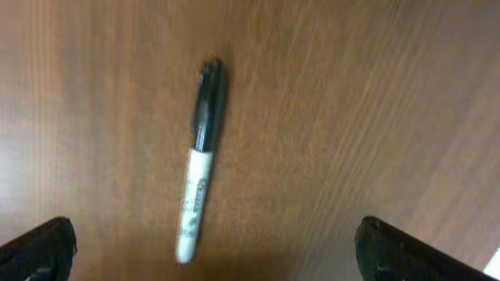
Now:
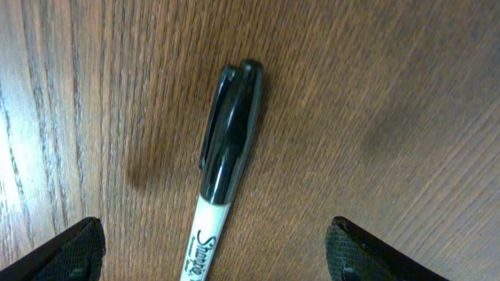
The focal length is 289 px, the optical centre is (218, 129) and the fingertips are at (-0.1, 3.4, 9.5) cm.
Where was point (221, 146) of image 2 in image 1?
[203, 114]
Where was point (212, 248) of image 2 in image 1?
[203, 188]
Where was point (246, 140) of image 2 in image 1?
[217, 106]
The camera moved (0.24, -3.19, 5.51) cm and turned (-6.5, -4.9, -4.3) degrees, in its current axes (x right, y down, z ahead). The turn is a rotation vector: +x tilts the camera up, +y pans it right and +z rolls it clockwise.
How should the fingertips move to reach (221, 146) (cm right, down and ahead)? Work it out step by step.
In image 1: (203, 114)
Lens distortion: small
With the camera's turn undone = (203, 114) rotated by (6.5, 4.9, 4.3) degrees = (230, 81)
Parallax in y = 81 - 146 = -65 px
Pixels from centre = 81 - 129 = -48 px
Depth = (focal length * move down - pixels from centre * move ahead) / parallax = (289 * (-3.19) - (-48) * 5.51) / (-65) = (-921.91 - (-264.48)) / (-65) = -657.43 / (-65) = 10.1 cm
Right of the camera = (x - centre x) * depth / focal length = (221 - 218) * 10.1 / 289 = 0.1 cm
Down from the camera = (y - centre y) * depth / focal length = (146 - 129) * 10.1 / 289 = 0.6 cm
From the fingertips = (right, down, depth) - fingertips = (0.1, 0.6, 10.1) - (-0.1, 3.4, 9.5) = (0.2, -2.8, 0.6) cm
Between the fingers? no
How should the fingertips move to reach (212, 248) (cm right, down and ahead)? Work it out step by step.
In image 1: (203, 188)
Lens distortion: small
With the camera's turn undone = (203, 188) rotated by (6.5, 4.9, 4.3) degrees = (225, 154)
Parallax in y = 154 - 248 = -94 px
Pixels from centre = 154 - 129 = 25 px
Depth = (focal length * move down - pixels from centre * move ahead) / parallax = (289 * (-3.19) - 25 * 5.51) / (-94) = (-921.91 - 137.75) / (-94) = -1059.66 / (-94) = 11.3 cm
Right of the camera = (x - centre x) * depth / focal length = (212 - 218) * 11.3 / 289 = -0.2 cm
Down from the camera = (y - centre y) * depth / focal length = (248 - 129) * 11.3 / 289 = 4.7 cm
From the fingertips = (right, down, depth) - fingertips = (-0.2, 4.7, 11.3) - (-0.1, 3.4, 9.5) = (-0.1, 1.3, 1.8) cm
Between the fingers? no
